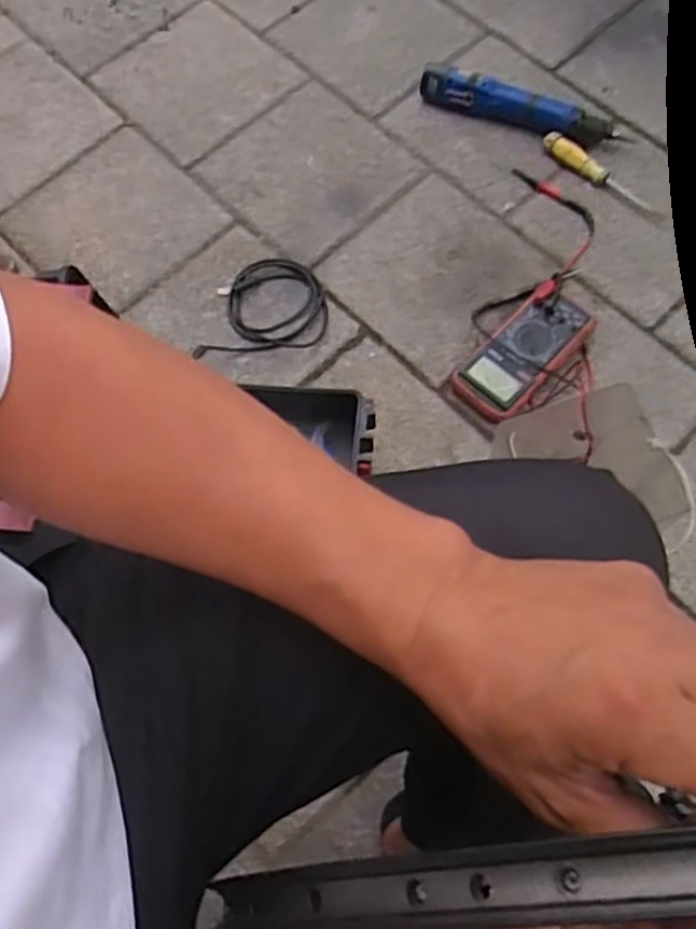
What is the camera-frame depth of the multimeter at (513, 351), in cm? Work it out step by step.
Opposite edges: (574, 302), (471, 409)
Physical size across the view ≈ 18.0 cm
Size in the image = √((574 − 471)² + (409 − 302)²) = 149 px
Focal length ≈ 750 px
Depth = focal length × physical size ÷ size in the image = 750 × 18.0 ÷ 149 = 90.6 cm
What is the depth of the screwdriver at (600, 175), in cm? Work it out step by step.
Opposite edges: (542, 141), (658, 212)
Physical size across the view ≈ 18.4 cm
Size in the image = √((658 − 542)² + (212 − 141)²) = 136 px
Depth = focal length × physical size ÷ size in the image = 750 × 18.4 ÷ 136 = 101.5 cm
